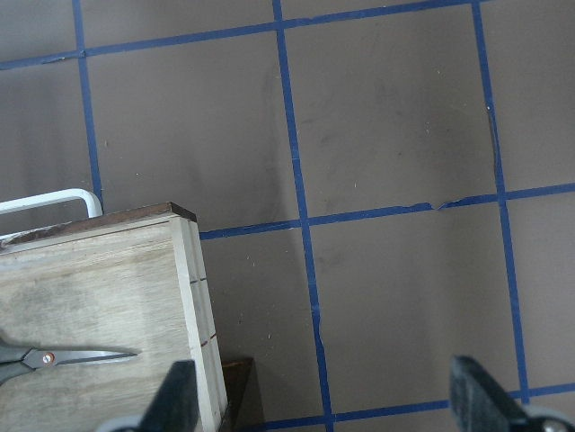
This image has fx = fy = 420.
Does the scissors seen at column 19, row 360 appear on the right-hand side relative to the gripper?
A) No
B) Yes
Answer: A)
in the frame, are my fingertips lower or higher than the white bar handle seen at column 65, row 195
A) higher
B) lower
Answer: B)
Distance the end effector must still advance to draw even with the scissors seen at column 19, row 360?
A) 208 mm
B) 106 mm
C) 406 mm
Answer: A)
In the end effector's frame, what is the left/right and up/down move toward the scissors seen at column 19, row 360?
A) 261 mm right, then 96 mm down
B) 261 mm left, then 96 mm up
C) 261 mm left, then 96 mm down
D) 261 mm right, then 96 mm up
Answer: C)
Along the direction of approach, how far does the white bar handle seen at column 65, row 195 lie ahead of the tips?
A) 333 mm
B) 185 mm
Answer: A)
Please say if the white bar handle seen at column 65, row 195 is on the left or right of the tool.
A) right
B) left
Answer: B)
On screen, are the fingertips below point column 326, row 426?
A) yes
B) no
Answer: B)
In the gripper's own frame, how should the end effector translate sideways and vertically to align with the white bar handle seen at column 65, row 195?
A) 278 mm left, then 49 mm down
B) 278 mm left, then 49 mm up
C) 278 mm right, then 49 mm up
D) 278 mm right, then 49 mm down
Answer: B)
